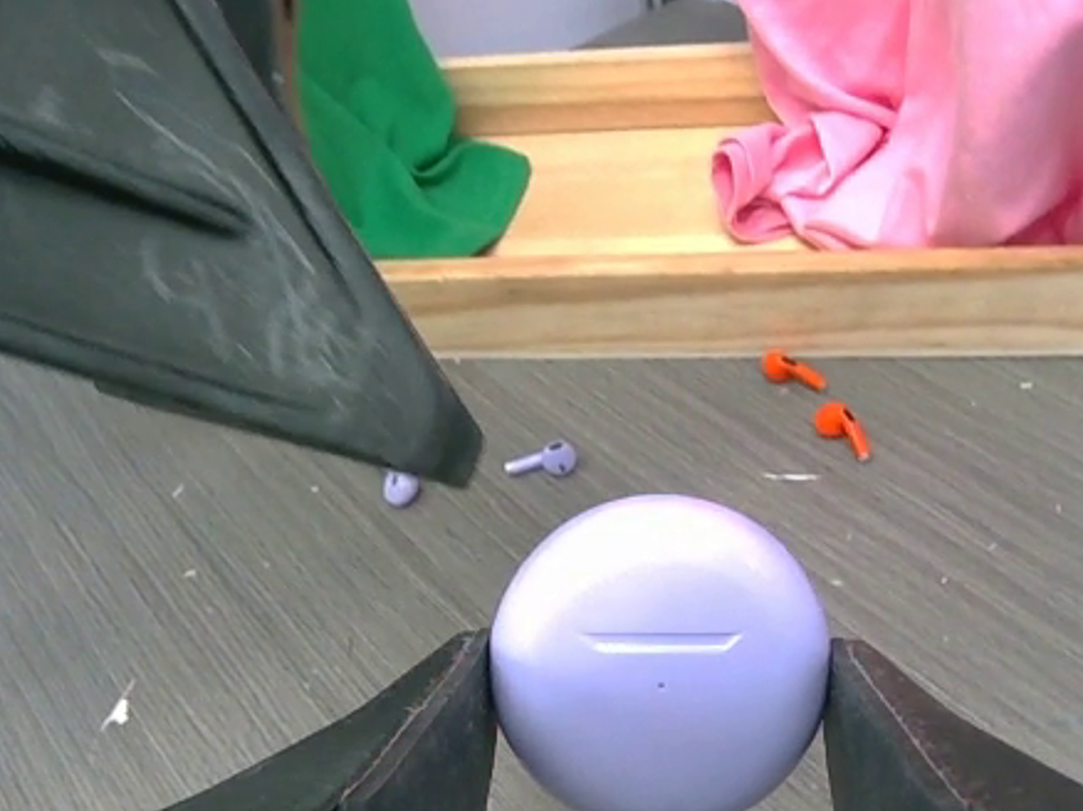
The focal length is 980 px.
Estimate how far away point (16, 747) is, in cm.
37.6
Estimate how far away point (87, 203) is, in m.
0.12
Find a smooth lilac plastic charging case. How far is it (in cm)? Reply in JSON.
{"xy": [656, 636], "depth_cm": 12.9}
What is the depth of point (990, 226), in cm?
43.6
